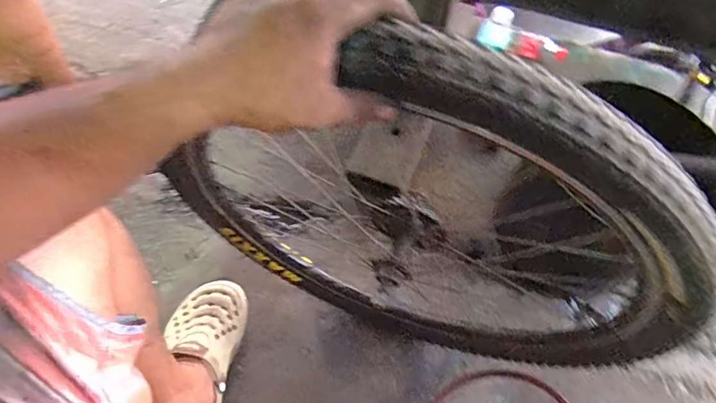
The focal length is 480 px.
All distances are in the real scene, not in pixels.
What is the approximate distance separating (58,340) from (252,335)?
43.8 cm

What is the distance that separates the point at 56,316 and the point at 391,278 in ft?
1.130

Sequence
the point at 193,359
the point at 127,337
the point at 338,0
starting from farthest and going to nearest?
the point at 193,359 → the point at 127,337 → the point at 338,0

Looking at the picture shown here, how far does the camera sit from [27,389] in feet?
1.408

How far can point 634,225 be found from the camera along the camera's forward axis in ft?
1.200

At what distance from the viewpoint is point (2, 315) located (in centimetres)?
43.0

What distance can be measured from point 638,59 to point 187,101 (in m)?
1.322

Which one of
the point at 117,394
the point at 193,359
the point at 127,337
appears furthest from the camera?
the point at 193,359

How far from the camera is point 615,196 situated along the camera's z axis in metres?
0.338

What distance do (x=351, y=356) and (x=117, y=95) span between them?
67.2 cm

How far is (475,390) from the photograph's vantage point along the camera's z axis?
787 millimetres

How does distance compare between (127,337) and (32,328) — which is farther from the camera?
(127,337)

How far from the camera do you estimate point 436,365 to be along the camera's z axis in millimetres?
825

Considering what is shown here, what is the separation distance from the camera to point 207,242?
3.139 ft

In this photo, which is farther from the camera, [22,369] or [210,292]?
[210,292]

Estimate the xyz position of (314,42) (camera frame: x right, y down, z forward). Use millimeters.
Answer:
(-27, -100, 302)

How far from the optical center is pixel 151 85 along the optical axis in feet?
0.978

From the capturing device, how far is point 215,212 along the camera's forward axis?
70.2 centimetres

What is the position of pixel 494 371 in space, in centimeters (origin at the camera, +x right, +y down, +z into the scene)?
(22.4, 27.8, 77.4)

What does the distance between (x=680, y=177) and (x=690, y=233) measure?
0.044 metres

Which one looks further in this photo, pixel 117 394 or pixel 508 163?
pixel 508 163

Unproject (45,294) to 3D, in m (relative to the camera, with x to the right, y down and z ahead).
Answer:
(-0.288, 0.086, 0.453)

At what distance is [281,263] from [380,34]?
0.553m
